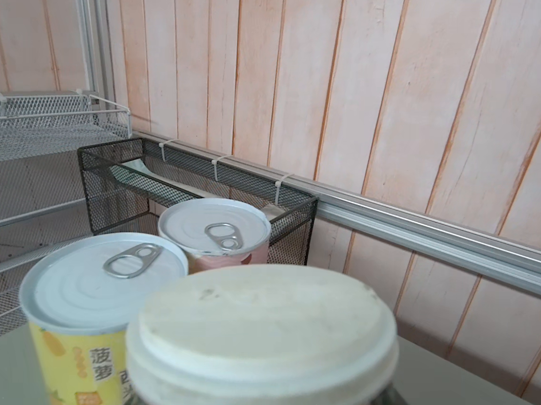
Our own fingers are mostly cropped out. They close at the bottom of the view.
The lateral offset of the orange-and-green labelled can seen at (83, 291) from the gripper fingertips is 7.9 cm left.
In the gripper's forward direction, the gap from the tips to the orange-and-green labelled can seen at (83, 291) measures 5.6 cm.
